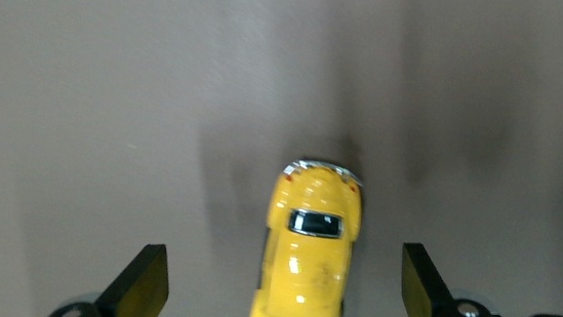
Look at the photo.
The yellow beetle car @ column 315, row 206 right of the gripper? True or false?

true

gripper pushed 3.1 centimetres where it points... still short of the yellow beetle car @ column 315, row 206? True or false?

false

